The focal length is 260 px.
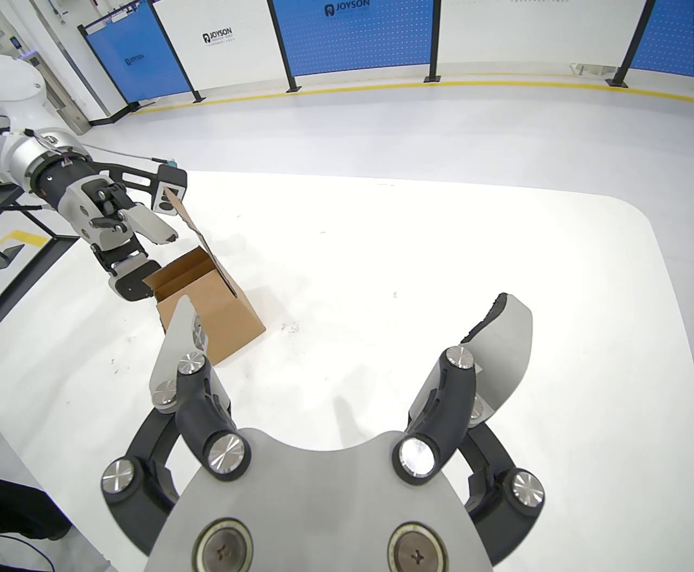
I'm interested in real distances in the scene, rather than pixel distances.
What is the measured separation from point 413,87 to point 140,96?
3392 millimetres

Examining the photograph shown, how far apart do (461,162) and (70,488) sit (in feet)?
6.192

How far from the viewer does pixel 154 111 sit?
130.46 inches

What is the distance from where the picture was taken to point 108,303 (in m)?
0.421

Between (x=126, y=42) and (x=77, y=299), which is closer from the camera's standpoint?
(x=77, y=299)

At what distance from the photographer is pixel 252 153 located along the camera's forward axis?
81.51 inches

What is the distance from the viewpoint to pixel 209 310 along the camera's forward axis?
0.275 meters

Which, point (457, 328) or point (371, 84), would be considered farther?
point (371, 84)

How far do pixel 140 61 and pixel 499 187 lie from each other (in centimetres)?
424.9

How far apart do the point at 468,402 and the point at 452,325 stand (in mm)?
240

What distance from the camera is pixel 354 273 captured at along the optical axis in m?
0.358

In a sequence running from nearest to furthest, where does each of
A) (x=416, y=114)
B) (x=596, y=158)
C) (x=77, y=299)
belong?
(x=77, y=299), (x=596, y=158), (x=416, y=114)

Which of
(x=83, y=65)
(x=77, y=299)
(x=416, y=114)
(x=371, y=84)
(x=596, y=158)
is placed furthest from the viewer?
(x=83, y=65)

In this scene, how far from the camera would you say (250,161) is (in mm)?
2006

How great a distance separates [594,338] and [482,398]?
0.908 feet

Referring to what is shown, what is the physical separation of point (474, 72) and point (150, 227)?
2.885m

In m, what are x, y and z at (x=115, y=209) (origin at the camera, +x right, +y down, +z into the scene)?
(-0.209, -0.067, 0.248)

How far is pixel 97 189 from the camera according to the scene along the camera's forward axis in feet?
0.801

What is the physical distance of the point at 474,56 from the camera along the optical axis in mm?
1999

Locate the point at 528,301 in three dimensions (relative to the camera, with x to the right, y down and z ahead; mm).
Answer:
(223, 27, 282)

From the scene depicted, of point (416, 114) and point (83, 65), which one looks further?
point (83, 65)

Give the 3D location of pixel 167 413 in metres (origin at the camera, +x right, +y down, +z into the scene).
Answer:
(-0.053, 0.044, 0.083)

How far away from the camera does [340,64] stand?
7.963 ft
